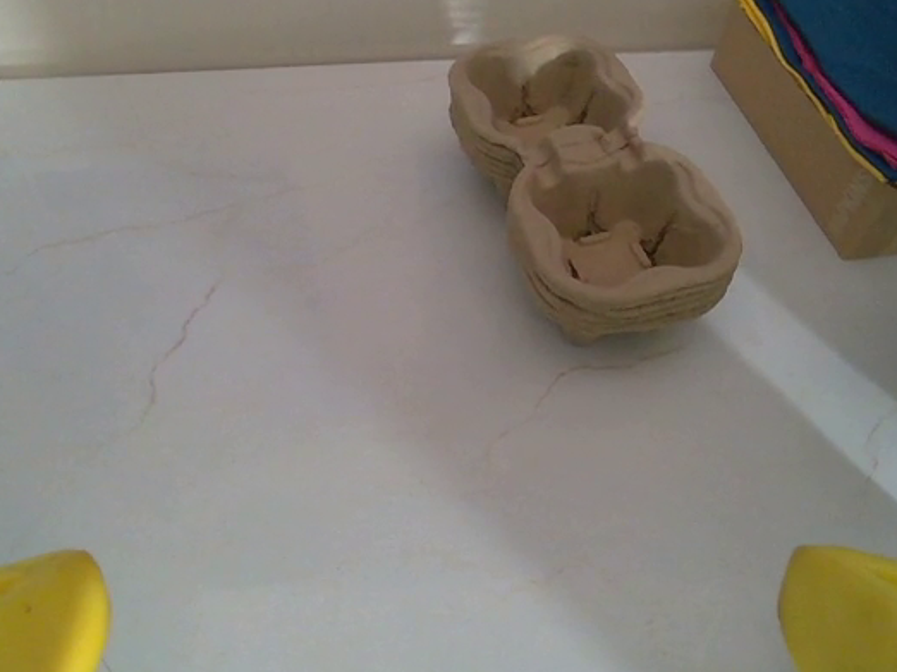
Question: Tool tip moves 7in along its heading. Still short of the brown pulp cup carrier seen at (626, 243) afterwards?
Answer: Yes

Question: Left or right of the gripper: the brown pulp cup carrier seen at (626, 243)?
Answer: Right

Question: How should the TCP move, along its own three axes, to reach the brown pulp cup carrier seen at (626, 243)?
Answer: Right 4.2in; down 1.8in; forward 11.6in

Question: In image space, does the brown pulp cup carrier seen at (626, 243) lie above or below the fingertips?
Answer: Above

